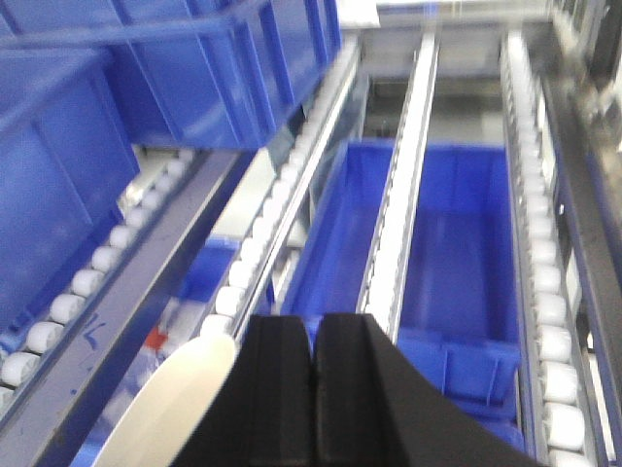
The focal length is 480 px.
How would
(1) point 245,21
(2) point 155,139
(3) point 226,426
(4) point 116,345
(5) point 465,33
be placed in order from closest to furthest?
(3) point 226,426 < (4) point 116,345 < (1) point 245,21 < (2) point 155,139 < (5) point 465,33

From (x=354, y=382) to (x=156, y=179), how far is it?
608 mm

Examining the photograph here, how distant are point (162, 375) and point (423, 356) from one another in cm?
48.0

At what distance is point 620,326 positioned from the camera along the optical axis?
0.423m

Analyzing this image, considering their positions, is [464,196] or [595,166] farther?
[464,196]

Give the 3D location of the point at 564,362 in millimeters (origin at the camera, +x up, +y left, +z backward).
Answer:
(-117, -206, -396)

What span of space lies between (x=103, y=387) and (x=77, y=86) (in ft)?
1.071

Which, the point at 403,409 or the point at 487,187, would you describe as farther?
the point at 487,187

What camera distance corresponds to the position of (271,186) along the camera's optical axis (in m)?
0.647

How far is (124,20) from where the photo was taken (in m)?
0.558

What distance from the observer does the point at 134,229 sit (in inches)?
22.94

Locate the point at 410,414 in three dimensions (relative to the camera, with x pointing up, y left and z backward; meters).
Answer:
(-0.030, -0.015, -0.074)

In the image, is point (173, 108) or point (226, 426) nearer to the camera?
point (226, 426)

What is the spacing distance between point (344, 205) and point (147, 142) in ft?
1.705

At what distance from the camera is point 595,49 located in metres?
0.736

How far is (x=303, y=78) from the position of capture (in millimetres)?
712

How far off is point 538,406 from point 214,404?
0.360 m

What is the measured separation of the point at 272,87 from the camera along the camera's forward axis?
619mm

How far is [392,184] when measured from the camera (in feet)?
1.975

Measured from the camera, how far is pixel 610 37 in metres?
0.723

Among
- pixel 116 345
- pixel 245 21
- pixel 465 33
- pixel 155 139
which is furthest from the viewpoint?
pixel 465 33

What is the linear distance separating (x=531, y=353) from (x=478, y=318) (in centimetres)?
46.1

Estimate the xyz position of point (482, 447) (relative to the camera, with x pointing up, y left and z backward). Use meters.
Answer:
(-0.031, -0.023, -0.066)
